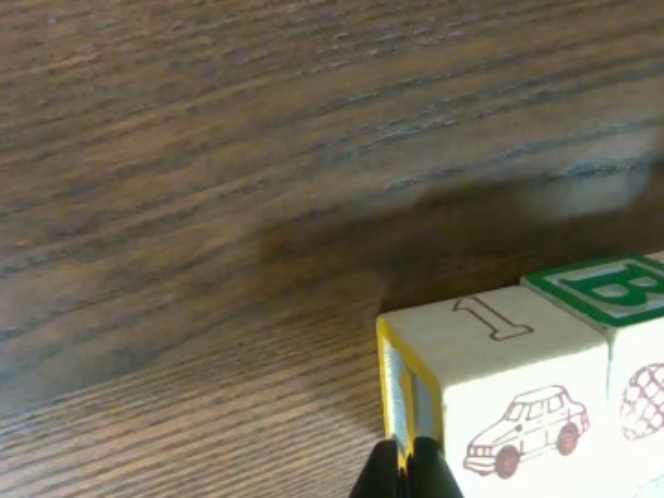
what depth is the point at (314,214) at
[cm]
10.5cm
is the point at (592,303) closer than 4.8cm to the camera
No
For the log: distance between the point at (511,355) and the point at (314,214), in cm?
4.1cm
